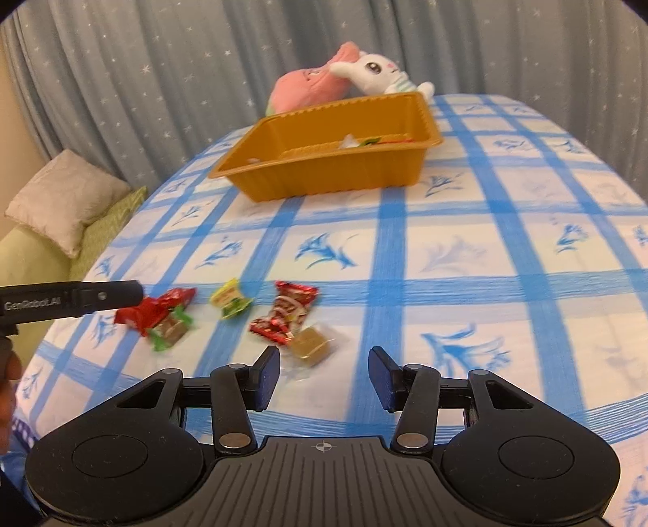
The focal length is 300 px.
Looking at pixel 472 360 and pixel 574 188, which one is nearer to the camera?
pixel 472 360

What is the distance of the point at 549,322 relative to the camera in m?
0.160

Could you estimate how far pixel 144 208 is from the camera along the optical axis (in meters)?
0.500

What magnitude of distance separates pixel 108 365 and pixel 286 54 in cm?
83.4

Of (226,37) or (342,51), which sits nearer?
(342,51)

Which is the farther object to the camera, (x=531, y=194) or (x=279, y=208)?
(x=279, y=208)

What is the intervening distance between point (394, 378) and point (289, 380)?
104 millimetres

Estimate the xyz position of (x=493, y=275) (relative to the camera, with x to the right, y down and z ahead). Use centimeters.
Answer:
(12.8, -0.3, 20.2)

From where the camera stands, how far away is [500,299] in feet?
0.609

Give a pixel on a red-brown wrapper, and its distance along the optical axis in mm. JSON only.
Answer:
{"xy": [288, 316], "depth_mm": 210}

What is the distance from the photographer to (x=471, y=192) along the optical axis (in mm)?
286

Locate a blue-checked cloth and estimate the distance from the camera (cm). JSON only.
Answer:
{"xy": [466, 251], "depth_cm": 22.7}

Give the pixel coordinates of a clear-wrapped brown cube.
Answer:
(310, 345)

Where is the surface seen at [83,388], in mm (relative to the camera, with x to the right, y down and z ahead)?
(-236, 106, 214)

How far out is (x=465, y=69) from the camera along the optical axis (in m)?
0.587

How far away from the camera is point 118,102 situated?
0.794 meters

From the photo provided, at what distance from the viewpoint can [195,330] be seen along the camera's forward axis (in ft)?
0.781

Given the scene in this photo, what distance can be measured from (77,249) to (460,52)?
4.336ft

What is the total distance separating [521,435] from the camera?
51 millimetres

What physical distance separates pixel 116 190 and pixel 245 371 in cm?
127.4
